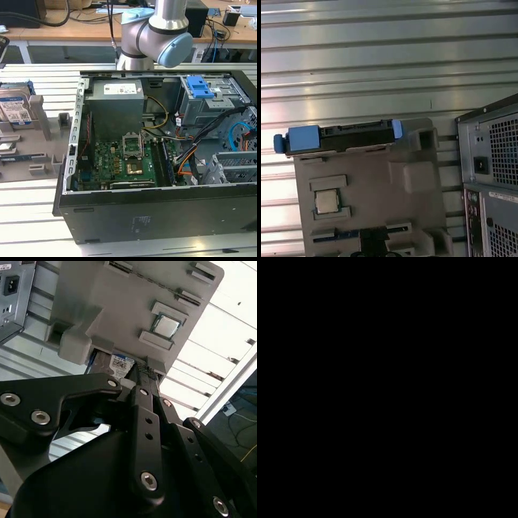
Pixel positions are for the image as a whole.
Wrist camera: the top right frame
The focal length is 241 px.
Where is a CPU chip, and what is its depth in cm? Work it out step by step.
Pixel: (325, 201)
Edges: (325, 190), (328, 213)
Span in the image = √((328 - 325)² + (213 - 190)²) = 23 px
Real span ≈ 3.2 cm
Depth = focal length × real span / span in the image = 241 × 3.2 / 23 = 33.5 cm
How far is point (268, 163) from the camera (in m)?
0.370
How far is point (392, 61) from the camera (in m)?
0.380
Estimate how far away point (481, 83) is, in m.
0.382
